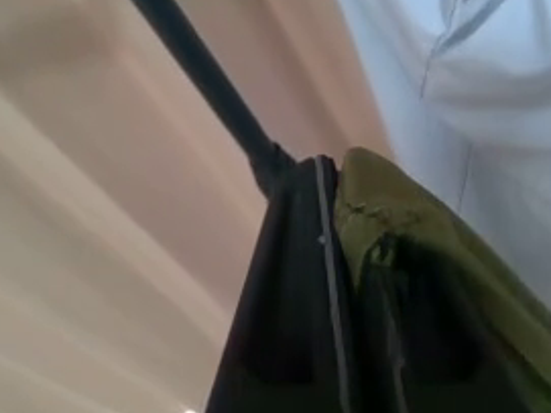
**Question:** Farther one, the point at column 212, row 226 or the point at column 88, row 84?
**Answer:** The point at column 212, row 226

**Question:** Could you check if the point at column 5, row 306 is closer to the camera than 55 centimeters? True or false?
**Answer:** False

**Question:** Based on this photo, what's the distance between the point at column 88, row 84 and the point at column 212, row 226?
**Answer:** 28.5 centimeters

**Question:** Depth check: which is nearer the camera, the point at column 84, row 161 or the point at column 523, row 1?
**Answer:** The point at column 523, row 1

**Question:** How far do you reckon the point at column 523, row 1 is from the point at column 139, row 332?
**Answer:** 86.9 centimeters

